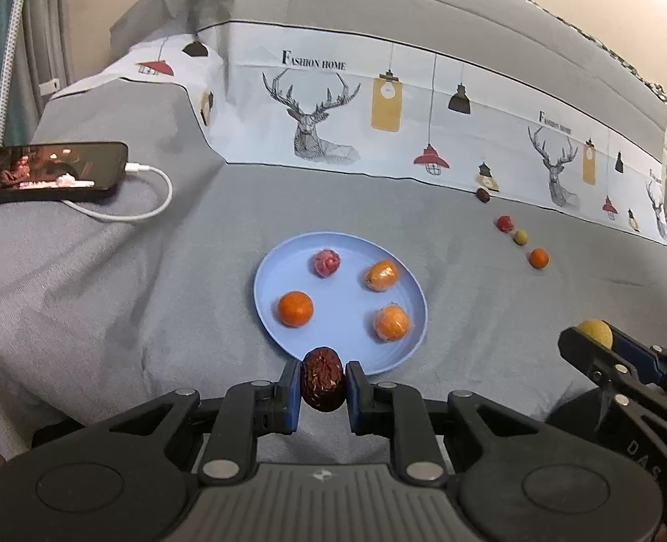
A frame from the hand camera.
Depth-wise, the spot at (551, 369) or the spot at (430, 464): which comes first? spot at (430, 464)
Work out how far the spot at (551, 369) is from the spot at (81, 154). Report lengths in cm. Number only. 61.4
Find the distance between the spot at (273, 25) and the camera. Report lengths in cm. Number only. 54.6
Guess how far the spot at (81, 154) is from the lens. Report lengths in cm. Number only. 24.7
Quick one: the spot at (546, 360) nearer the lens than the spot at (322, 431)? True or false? false
